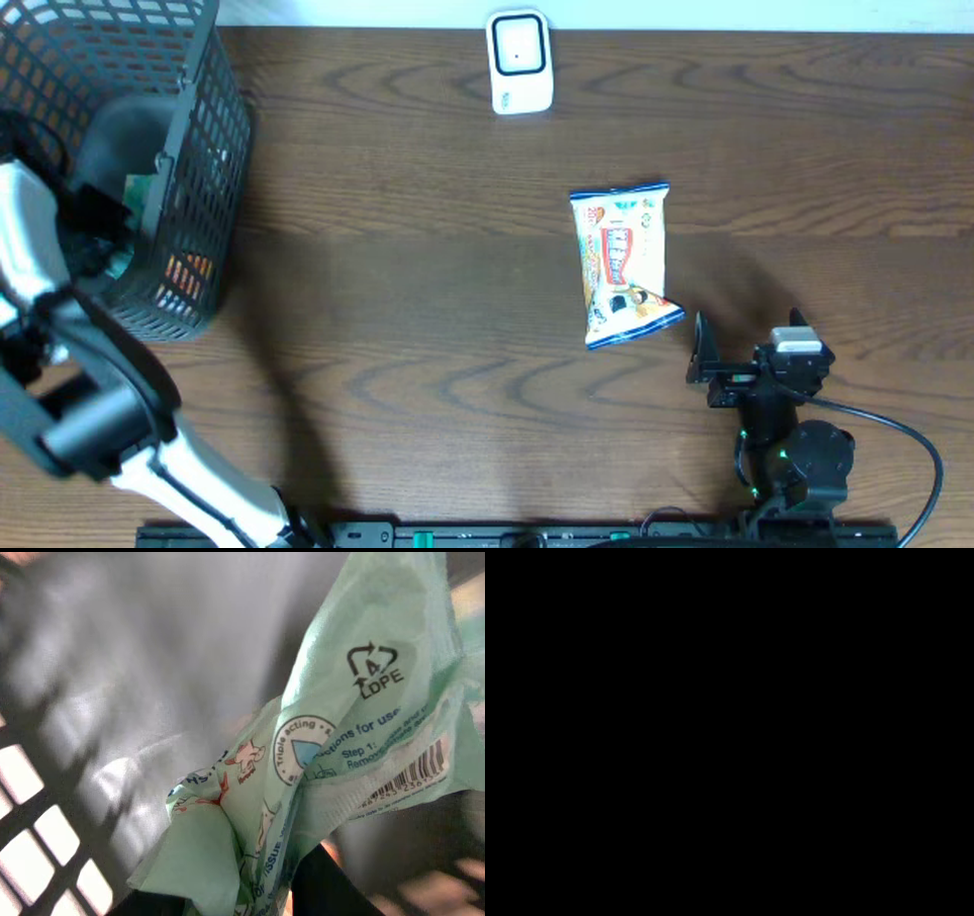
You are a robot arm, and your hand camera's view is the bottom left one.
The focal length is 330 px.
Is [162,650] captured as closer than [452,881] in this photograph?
Yes

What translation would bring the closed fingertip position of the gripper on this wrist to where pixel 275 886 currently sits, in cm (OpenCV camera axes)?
(1.0, 0.2, -1.9)

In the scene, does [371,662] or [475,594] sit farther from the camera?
[475,594]

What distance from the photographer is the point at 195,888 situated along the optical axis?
65 millimetres

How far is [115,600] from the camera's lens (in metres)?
0.15

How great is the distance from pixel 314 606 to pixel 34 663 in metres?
0.13

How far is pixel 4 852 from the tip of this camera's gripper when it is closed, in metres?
0.10

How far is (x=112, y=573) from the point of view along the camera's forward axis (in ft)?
0.47

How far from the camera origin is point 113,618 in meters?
0.15

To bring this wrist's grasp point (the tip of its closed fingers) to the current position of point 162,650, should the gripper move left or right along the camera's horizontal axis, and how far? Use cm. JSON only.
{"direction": "left", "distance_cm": 3.6}

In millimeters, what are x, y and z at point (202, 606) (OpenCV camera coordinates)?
(-18, -58, 149)

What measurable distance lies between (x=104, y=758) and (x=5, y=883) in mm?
66

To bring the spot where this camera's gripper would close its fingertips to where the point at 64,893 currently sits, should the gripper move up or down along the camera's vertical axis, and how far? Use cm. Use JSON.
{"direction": "down", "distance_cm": 3.8}

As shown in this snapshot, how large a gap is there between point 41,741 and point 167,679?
70 mm

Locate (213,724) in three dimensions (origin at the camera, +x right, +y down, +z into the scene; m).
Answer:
(-0.015, -0.005, 0.166)

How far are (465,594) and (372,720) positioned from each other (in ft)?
0.40

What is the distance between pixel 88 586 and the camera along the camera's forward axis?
0.14 m

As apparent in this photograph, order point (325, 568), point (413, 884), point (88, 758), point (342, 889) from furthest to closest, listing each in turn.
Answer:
point (413, 884) > point (88, 758) > point (325, 568) > point (342, 889)

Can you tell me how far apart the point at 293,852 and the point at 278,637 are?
0.11 metres

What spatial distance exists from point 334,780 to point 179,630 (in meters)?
0.11

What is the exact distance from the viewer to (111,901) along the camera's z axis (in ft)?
0.55

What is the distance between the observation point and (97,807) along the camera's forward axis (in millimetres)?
173

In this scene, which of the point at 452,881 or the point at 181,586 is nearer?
the point at 181,586

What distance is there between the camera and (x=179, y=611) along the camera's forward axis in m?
0.15

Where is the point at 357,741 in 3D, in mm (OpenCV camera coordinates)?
(25, 2, 72)

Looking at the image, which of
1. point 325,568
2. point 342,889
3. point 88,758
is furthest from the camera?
point 88,758

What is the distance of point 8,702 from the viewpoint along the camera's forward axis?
150mm
